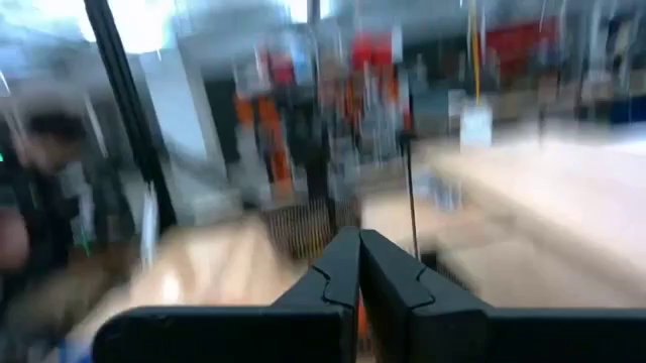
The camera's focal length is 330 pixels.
Which is closer to the camera if you compare the surface at (502, 50) and the surface at (515, 239)?
the surface at (515, 239)
Looking at this photo, what's the depth of the surface at (577, 104)?
2.54 m
Compute the depth of the surface at (612, 41) in camera coordinates.
2.91 m
Estimate, in the real 3D scene, the distance from the surface at (349, 246) to the surface at (562, 184).
0.25 m
Please tell me the depth of the surface at (562, 184) as seen from the camera.
0.26 m
What is the distance between the surface at (515, 239) and the surface at (612, 41), measured point to point?
3.63 m
